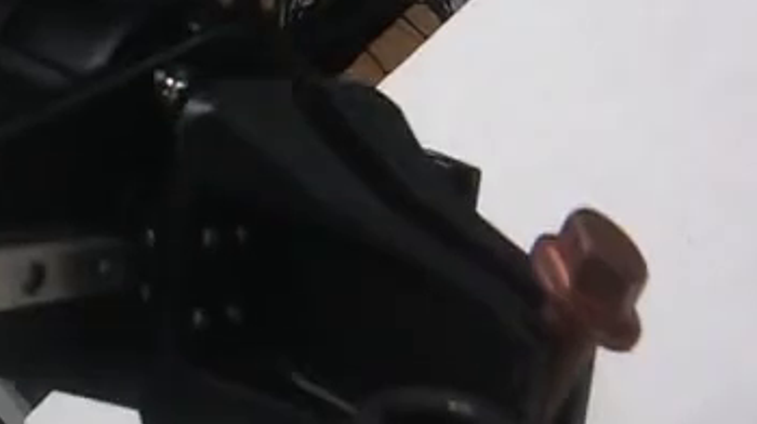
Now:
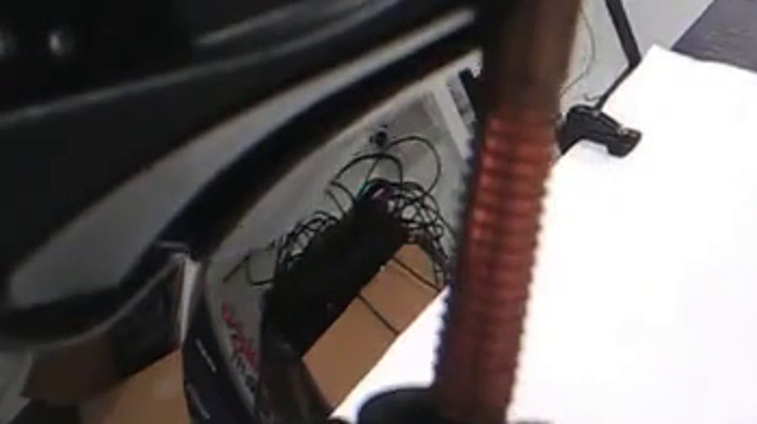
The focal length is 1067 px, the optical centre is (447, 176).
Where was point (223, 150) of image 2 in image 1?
moved
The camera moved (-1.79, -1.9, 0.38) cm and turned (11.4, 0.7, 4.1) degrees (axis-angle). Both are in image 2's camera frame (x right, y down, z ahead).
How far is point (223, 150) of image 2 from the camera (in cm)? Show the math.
In image 1: it moved, so can't triangulate
Estimated depth ≈ 9.1 cm
